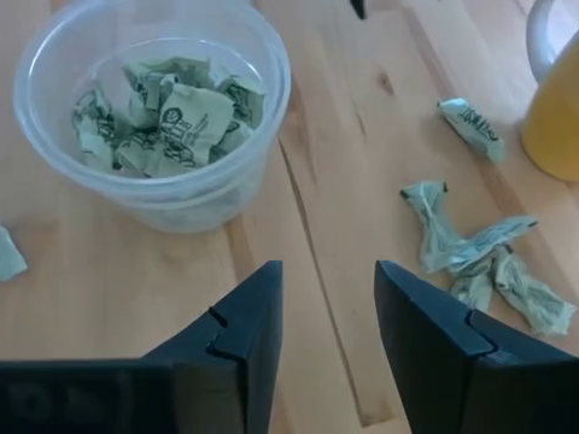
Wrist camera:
Judging from the image, how far is the surface at [152, 46] from the surface at [356, 259]?
Estimated: 153 millimeters.
Find the distance between the surface at [356, 259] and the camera.
I'd say 222 millimeters.
whether the surface at [395, 279] is farther from the viewer than the surface at [152, 46]
Write 1 for yes and 0 for no.
0
